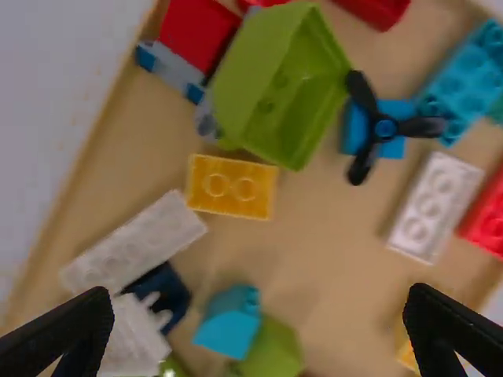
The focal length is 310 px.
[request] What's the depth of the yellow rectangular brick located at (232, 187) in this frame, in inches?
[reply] 7.0 inches.
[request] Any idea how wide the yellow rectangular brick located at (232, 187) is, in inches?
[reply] 1.3 inches.
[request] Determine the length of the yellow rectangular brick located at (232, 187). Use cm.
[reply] 5.0 centimeters.
